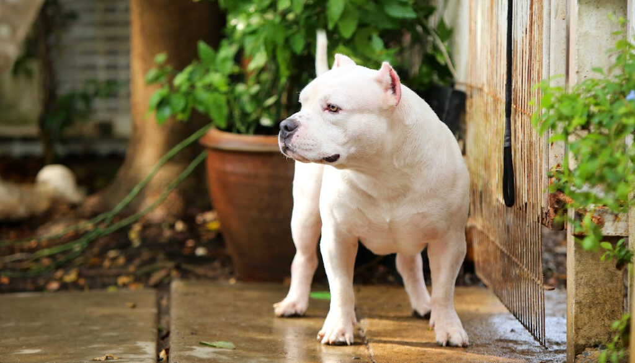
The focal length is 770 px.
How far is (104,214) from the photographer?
233 inches

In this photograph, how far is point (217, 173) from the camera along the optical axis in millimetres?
4684

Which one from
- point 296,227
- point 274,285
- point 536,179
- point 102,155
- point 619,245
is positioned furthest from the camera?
point 102,155

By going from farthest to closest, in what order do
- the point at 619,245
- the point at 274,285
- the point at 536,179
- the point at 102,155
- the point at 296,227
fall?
the point at 102,155
the point at 274,285
the point at 296,227
the point at 536,179
the point at 619,245

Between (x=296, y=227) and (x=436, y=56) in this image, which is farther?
(x=436, y=56)

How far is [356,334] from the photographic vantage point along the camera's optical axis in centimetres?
346

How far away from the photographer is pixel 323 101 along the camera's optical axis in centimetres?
278

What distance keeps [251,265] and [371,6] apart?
1720 mm

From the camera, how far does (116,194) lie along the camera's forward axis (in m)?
6.12

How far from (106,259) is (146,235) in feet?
1.27

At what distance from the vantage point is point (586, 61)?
2.68m

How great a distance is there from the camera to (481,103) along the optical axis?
12.3 feet

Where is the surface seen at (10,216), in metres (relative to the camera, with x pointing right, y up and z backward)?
(-2.61, -0.30, -6.54)

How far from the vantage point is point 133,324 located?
3.72 meters

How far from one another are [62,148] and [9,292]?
3798mm

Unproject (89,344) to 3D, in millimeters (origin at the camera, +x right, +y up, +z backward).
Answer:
(-999, -714, -3375)

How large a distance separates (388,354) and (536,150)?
101 cm

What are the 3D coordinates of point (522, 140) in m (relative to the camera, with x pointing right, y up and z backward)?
(0.82, 0.16, -3.08)

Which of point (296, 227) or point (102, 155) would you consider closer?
point (296, 227)

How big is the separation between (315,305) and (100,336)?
110 centimetres

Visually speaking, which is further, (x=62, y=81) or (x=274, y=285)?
(x=62, y=81)

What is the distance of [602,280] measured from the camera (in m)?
2.79

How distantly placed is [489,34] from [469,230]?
1310mm
